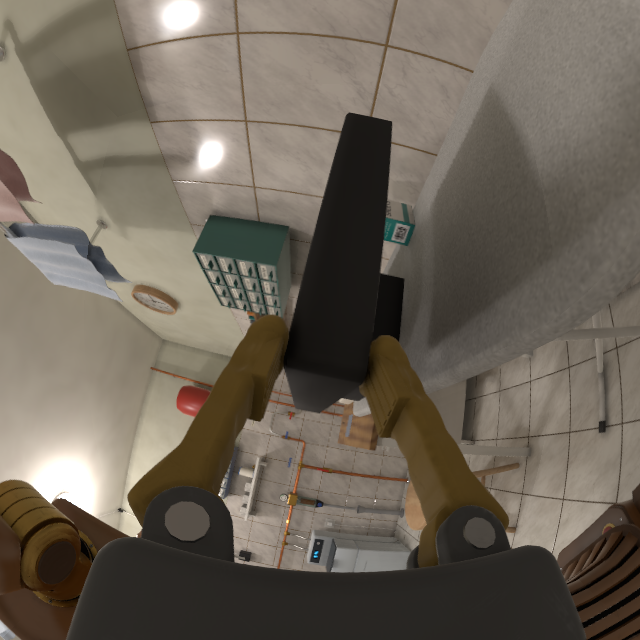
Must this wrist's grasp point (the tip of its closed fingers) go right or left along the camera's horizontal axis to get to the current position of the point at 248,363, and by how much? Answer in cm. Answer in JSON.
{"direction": "left", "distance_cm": 2.7}

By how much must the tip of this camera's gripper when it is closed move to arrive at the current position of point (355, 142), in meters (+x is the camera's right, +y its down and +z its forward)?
(0.022, -0.135, 0.042)

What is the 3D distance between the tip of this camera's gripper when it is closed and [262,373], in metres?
0.045

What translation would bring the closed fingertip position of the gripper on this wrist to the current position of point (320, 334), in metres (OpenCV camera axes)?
(-0.002, -0.010, -0.006)

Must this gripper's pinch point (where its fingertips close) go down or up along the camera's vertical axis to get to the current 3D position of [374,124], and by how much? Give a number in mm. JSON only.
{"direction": "up", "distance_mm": 161}

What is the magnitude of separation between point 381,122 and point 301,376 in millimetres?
191

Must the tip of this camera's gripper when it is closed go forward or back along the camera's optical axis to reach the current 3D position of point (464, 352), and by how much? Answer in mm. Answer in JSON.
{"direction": "forward", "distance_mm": 118}

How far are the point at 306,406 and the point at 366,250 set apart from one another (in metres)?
0.226

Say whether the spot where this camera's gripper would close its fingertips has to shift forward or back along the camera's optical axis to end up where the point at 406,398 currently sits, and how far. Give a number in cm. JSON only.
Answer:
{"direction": "back", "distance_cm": 3.5}

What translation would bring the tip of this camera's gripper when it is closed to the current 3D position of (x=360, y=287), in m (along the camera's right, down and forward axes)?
(0.017, -0.031, 0.003)

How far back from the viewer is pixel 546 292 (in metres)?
0.150

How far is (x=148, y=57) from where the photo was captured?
0.357 m

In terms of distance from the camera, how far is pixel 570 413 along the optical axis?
0.835m

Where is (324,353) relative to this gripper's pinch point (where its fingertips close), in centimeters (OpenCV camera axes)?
(0.0, -0.2, -0.9)

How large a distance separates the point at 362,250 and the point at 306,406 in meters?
0.226

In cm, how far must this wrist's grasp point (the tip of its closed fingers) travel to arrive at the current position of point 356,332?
1.8

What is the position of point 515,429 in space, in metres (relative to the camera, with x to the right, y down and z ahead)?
(0.936, 0.524, 1.160)

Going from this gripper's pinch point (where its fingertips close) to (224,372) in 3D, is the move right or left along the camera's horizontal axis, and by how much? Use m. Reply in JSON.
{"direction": "left", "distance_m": 0.033}

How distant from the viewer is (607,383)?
682 mm

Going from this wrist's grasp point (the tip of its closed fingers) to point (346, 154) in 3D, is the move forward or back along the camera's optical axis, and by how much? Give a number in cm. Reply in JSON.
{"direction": "forward", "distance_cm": 3.7}
